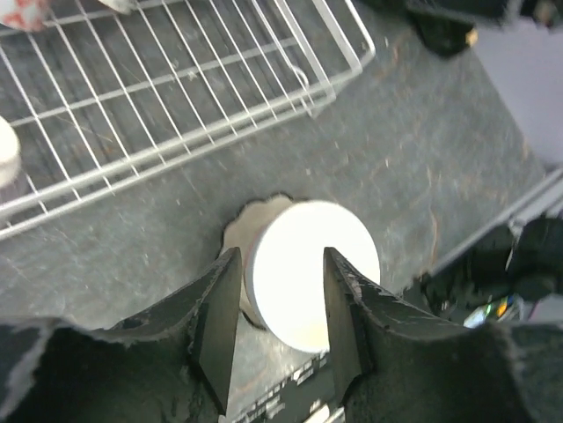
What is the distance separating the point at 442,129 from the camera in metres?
0.532

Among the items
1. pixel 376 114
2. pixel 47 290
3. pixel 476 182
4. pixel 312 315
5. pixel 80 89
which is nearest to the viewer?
pixel 312 315

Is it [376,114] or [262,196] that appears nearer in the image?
[262,196]

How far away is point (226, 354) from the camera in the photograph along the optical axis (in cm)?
10.4

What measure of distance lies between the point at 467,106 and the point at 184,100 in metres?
0.455

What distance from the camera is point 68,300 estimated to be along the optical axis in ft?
1.014

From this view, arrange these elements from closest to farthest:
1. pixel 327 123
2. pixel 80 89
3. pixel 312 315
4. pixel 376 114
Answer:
pixel 312 315, pixel 80 89, pixel 327 123, pixel 376 114

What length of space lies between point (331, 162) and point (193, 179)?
0.175 meters

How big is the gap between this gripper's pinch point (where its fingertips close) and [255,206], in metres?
0.204

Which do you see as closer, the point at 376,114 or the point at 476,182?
the point at 376,114

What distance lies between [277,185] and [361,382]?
0.344 meters

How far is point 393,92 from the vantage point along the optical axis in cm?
51.4

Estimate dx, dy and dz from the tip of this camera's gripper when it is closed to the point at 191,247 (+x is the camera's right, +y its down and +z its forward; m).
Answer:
(-0.098, 0.019, 0.209)

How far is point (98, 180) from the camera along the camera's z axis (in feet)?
1.121

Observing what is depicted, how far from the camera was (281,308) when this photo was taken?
256mm

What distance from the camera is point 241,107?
0.418 metres

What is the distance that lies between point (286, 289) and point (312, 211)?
0.215ft

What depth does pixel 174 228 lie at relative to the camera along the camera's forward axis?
0.357m

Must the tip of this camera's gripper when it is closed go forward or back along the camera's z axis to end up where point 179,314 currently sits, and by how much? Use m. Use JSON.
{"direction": "back", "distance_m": 0.070}

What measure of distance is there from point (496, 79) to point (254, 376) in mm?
632

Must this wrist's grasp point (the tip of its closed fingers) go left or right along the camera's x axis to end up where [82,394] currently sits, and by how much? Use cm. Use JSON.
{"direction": "left", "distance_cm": 2.0}

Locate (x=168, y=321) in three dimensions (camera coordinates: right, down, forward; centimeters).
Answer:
(-2.6, 2.4, 7.5)

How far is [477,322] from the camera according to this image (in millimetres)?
465

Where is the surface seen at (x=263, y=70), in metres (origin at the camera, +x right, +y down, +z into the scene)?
(-0.030, -0.181, 0.442)

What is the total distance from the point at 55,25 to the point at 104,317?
30.8cm

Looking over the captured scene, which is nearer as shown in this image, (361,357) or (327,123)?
(361,357)

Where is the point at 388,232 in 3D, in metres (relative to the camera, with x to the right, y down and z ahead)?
(0.133, 0.028, 0.451)
